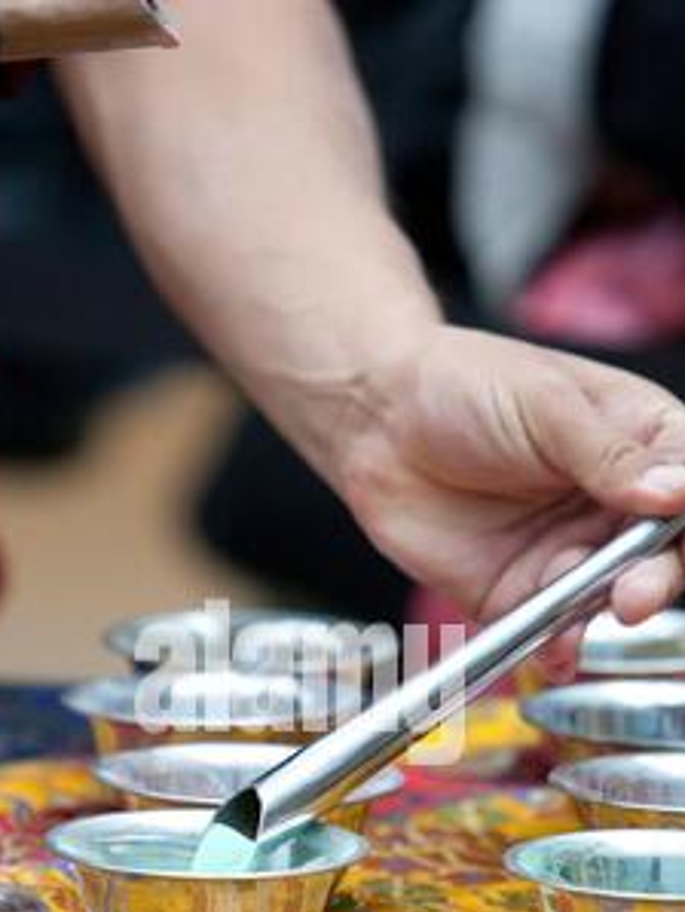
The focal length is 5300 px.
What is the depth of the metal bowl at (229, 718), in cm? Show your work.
Edges: (67, 709), (361, 691)
Actual size ≈ 9.3 cm
Size in pixels = √((361 − 67)² + (709 − 691)²) = 295 px
Depth = focal length × actual size ÷ size in pixels = 5300 × 9.3 ÷ 295 = 167.1 cm
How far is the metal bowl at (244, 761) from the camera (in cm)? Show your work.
Edges: (96, 761), (397, 790)
Actual size ≈ 9.1 cm
Size in pixels = √((397 − 96)² + (790 − 761)²) = 302 px
Depth = focal length × actual size ÷ size in pixels = 5300 × 9.1 ÷ 302 = 159.7 cm
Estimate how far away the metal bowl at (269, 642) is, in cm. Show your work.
Edges: (107, 633), (398, 659)
Actual size ≈ 9.8 cm
Size in pixels = √((398 − 107)² + (659 − 633)²) = 292 px
Depth = focal length × actual size ÷ size in pixels = 5300 × 9.8 ÷ 292 = 177.9 cm
